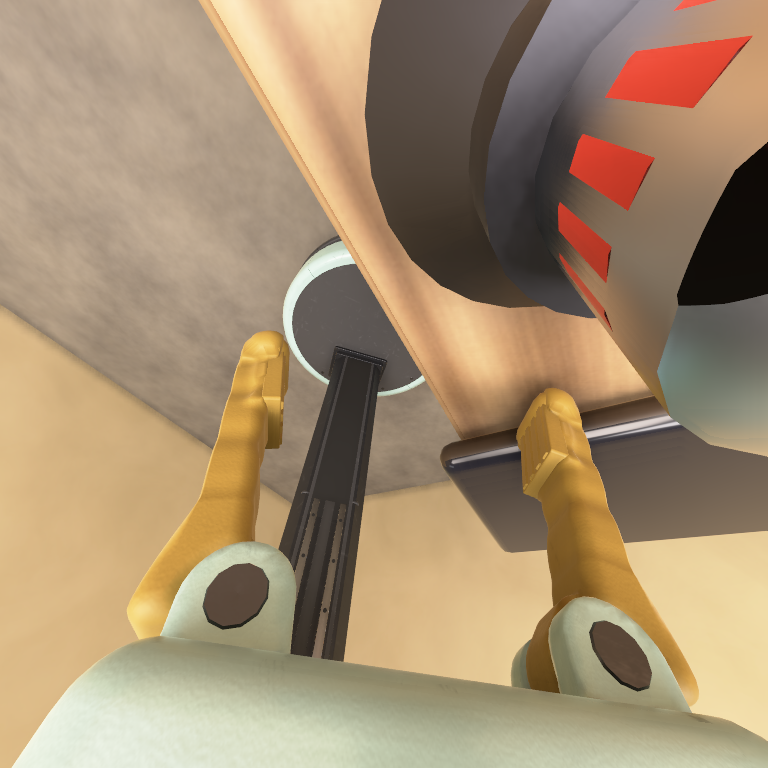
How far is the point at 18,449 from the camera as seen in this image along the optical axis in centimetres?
100.4

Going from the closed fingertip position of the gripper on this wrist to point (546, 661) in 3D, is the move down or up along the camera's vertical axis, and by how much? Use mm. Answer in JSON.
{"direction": "down", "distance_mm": 49}

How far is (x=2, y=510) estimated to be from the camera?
93.9cm

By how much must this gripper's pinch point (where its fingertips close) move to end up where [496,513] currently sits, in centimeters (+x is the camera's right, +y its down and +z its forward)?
(5.5, 7.4, 5.0)

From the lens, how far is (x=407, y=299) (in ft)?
0.38

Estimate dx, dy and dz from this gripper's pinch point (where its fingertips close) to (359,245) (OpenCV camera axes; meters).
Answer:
(-0.019, -0.047, -0.032)

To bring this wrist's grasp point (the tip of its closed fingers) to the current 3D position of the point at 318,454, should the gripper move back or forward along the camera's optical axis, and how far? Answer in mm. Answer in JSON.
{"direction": "forward", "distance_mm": 446}

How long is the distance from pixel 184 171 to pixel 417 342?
0.92 metres

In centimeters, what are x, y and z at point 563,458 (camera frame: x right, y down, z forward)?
(5.7, 2.3, 10.0)

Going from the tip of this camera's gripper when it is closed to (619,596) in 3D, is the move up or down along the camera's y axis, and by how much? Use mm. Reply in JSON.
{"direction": "down", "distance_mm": 41}

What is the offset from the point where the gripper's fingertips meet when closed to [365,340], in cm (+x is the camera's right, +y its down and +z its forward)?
(-5.7, -11.0, 65.5)

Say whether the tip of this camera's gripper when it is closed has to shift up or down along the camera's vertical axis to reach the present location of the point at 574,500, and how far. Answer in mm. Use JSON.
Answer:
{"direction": "down", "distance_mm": 30}

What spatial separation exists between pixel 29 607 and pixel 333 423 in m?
1.14

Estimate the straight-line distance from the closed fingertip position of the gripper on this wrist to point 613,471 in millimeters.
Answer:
103

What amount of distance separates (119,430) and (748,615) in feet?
7.05

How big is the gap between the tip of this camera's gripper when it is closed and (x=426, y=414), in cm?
115.6

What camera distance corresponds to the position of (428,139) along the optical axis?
0.05 metres

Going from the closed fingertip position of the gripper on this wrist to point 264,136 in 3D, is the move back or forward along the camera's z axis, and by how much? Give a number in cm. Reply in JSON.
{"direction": "forward", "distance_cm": 55.2}

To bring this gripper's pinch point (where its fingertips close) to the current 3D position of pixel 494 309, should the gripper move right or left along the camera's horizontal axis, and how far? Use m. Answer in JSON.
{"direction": "right", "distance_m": 0.029}

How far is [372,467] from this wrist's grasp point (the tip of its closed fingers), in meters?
1.51
